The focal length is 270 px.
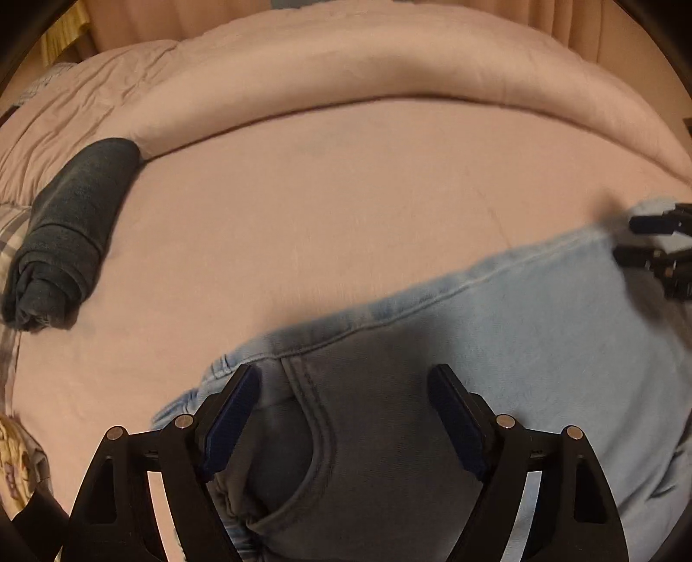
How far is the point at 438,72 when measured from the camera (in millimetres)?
177

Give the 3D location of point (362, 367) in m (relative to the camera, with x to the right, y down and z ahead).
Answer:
(0.009, 0.037, 0.121)

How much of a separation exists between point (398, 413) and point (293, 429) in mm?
49

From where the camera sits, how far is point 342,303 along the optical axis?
0.133 m

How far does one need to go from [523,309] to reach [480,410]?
0.077 meters

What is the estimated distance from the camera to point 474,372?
116mm

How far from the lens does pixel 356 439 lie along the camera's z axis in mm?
107

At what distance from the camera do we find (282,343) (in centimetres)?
12.6

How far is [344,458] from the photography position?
104 millimetres

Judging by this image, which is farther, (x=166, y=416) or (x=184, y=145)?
(x=184, y=145)

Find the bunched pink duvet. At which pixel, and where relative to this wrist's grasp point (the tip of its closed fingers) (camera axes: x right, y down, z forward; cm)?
(389, 65), offset (4.1, -23.2, 3.9)

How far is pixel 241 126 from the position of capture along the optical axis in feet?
0.684

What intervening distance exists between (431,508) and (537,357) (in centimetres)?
9.7

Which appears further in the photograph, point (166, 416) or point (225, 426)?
point (166, 416)

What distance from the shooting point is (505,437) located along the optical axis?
0.063 m

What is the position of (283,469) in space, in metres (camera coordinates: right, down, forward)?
(-0.029, 0.086, 0.103)

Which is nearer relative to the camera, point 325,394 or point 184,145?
point 325,394

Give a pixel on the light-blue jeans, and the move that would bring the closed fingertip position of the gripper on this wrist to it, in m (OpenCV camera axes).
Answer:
[541,337], offset (0.111, -0.007, -0.013)

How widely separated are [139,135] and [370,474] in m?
0.341

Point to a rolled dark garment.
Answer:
(69, 229)
